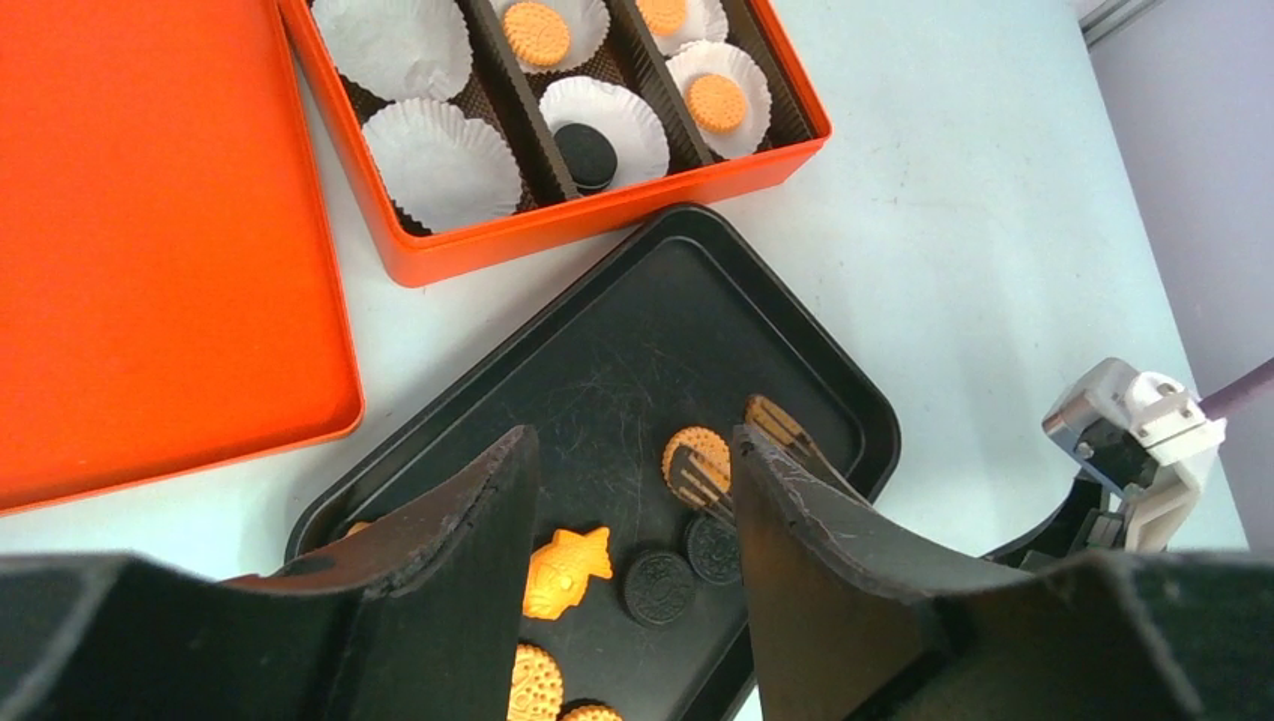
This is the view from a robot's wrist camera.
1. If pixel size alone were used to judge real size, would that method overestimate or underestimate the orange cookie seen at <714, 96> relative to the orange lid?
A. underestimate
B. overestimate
A
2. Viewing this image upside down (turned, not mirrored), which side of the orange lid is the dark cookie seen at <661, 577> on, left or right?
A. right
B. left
B
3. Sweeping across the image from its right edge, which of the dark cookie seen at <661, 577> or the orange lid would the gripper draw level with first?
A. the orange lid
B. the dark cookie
B
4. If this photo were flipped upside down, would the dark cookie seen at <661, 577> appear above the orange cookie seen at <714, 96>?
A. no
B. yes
B
